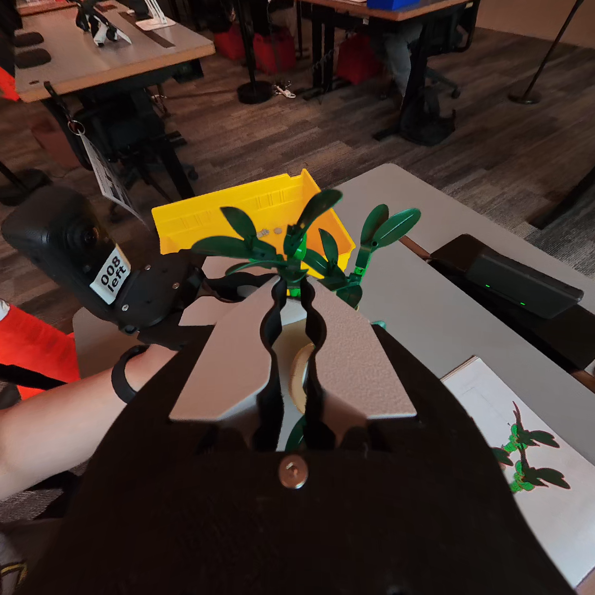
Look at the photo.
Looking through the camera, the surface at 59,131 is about 1.90 meters away.
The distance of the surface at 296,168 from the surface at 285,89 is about 1.41 meters.
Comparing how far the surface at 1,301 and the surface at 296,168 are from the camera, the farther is the surface at 296,168.
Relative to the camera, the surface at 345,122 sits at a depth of 2.23 meters.
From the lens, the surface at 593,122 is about 1.94 meters away.
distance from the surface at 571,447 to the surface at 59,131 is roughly 3.03 meters
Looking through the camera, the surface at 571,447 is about 0.29 meters away.
